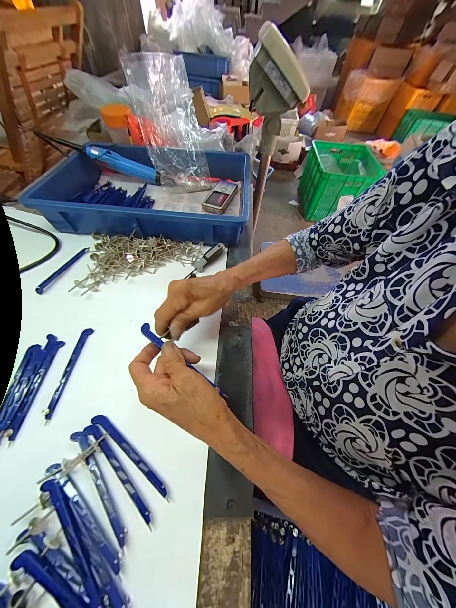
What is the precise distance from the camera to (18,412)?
241 mm

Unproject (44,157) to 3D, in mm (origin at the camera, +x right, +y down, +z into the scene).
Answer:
(-989, -788, 1042)

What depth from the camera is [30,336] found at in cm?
29.6

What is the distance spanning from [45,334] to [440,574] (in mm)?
479

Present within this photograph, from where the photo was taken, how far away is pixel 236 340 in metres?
0.299

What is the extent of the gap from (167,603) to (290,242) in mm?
434

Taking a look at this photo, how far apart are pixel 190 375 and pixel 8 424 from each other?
24.8 centimetres

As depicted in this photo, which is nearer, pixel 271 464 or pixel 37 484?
pixel 271 464

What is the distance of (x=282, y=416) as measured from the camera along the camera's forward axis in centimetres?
30.1

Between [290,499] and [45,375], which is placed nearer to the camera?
[290,499]

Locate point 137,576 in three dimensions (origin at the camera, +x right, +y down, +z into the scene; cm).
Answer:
(-8.3, 24.9, 17.7)

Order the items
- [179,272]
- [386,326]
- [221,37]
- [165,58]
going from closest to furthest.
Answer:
[386,326]
[179,272]
[165,58]
[221,37]

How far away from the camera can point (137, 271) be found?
376 millimetres

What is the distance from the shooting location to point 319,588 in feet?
0.825

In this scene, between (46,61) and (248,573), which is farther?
(46,61)

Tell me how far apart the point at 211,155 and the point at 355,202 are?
0.434m

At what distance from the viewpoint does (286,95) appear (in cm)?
49.7

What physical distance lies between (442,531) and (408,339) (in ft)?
0.450

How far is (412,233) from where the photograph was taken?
0.578 ft

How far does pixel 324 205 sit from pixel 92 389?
1.907 metres

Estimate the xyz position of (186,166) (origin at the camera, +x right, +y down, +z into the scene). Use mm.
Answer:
(-112, -369, 518)

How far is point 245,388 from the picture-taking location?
0.261 m

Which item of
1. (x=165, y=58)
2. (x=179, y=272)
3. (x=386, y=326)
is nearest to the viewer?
(x=386, y=326)
